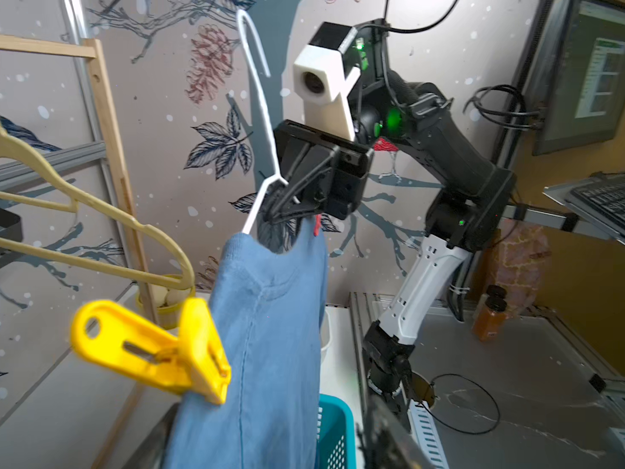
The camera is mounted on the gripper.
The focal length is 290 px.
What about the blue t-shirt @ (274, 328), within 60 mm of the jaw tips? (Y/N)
Y
